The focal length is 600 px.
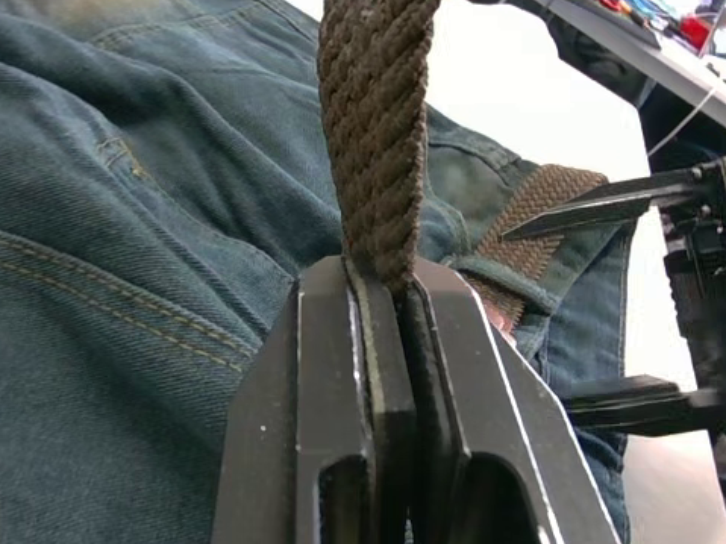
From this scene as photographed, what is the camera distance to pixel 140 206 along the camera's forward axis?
7.41 inches

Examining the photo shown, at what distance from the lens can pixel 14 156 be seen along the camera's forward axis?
0.558 feet

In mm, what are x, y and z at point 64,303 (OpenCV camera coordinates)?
(-83, 9, 161)

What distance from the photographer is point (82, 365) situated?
15.6 cm

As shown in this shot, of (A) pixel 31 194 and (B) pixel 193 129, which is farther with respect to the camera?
(B) pixel 193 129

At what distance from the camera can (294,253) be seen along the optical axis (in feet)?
0.752

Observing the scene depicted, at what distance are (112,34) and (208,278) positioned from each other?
15.8 centimetres

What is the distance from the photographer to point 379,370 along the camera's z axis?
0.065 metres

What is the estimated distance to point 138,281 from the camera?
0.559 feet

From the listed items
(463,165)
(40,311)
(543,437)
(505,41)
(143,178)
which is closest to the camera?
(543,437)

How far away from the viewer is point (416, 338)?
70 millimetres

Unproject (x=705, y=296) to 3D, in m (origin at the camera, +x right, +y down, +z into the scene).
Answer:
(0.127, 0.009, 0.228)

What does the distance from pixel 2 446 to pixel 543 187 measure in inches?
10.38

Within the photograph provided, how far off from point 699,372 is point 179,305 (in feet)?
0.645

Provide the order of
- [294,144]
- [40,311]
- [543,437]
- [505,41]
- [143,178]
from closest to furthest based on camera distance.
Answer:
[543,437]
[40,311]
[143,178]
[294,144]
[505,41]

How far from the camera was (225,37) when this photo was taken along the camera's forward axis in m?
0.325

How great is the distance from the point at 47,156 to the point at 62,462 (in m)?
0.092

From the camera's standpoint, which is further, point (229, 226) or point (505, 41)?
point (505, 41)

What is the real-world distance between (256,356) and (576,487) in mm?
35

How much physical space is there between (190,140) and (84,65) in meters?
0.048

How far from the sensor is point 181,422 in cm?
15.7

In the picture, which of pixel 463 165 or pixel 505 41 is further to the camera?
pixel 505 41

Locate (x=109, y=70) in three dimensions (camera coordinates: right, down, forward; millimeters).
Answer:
(-99, -78, 225)
